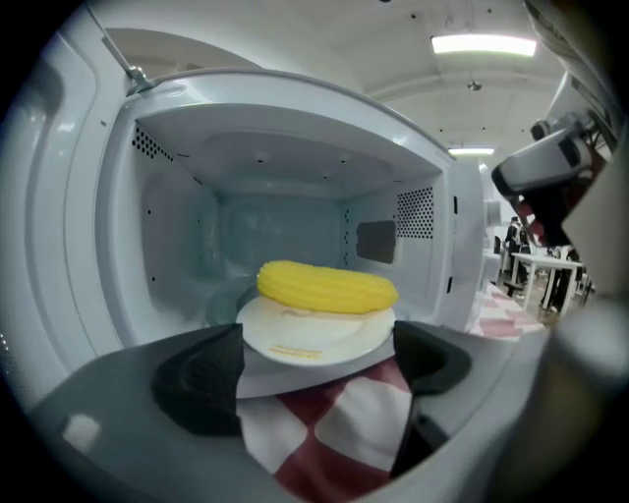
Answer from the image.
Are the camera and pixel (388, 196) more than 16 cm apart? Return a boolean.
True

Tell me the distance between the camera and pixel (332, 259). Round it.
Around 39 cm.

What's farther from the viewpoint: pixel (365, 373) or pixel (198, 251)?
Pixel (198, 251).

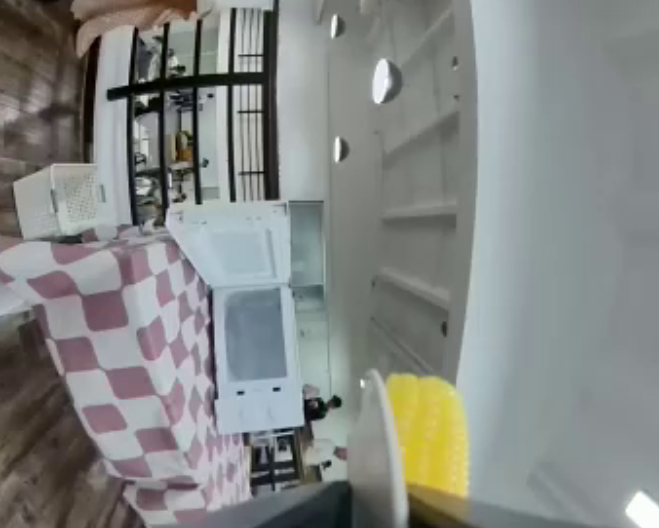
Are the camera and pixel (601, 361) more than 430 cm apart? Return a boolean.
False

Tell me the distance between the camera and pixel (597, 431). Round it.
Around 173 cm.

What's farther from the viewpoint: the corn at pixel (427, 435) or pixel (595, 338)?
Pixel (595, 338).

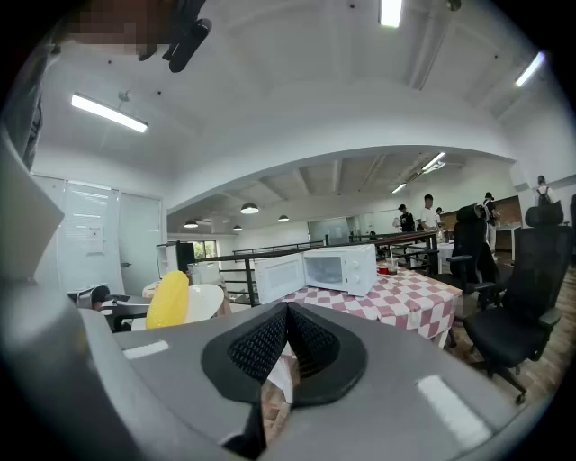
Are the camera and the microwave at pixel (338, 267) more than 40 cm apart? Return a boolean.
True

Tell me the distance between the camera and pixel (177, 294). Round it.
Around 17 cm.

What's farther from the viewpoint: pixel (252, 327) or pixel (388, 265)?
Pixel (388, 265).

